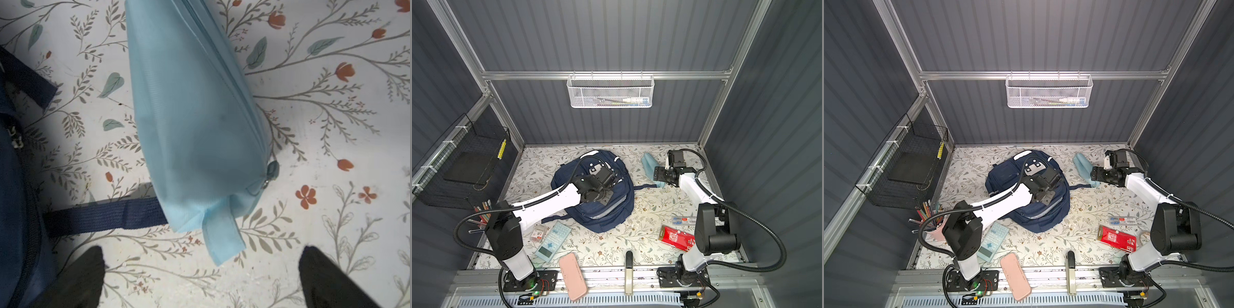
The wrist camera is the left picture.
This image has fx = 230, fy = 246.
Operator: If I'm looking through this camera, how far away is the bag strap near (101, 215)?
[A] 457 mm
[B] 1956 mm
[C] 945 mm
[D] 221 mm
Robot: D
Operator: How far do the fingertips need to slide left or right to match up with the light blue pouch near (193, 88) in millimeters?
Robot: Left 5 mm.
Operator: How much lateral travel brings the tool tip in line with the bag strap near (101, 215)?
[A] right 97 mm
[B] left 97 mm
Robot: B
